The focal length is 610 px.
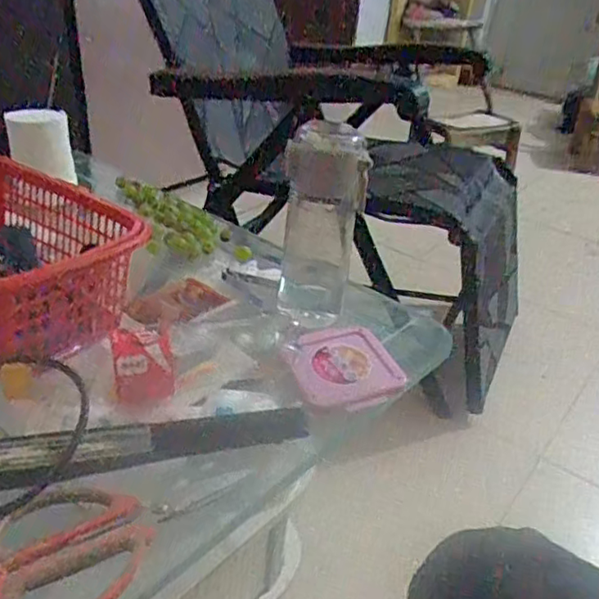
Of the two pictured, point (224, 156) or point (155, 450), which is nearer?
point (155, 450)

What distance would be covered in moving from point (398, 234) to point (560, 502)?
0.91 metres

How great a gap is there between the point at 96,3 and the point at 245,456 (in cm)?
107.9

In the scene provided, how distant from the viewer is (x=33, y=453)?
1.451ft

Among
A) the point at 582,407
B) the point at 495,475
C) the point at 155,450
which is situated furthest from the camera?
the point at 582,407

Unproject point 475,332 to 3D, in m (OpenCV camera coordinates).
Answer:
(0.367, 0.069, 1.259)

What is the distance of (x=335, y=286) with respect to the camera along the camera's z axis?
0.70 meters

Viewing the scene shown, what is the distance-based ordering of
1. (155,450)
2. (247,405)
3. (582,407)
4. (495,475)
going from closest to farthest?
1. (155,450)
2. (247,405)
3. (495,475)
4. (582,407)

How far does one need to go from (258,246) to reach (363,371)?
0.26 metres

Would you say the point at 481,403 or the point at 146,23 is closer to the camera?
the point at 146,23

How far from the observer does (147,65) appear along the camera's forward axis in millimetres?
1233

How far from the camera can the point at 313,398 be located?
55.3 cm

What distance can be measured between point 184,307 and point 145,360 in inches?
6.43

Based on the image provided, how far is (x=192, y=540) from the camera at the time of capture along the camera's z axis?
0.43m

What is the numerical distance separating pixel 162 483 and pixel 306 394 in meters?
0.15

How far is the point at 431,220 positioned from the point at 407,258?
810mm

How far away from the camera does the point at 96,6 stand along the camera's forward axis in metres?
1.23

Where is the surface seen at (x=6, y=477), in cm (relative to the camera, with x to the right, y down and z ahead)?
(-20.6, 12.6, 43.2)

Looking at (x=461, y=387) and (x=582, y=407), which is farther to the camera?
(x=582, y=407)

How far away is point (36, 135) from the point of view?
81.3 centimetres

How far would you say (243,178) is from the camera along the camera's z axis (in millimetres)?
1230

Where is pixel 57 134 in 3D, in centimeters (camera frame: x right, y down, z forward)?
(-32.7, -22.3, 83.2)

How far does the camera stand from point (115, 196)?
0.92 metres
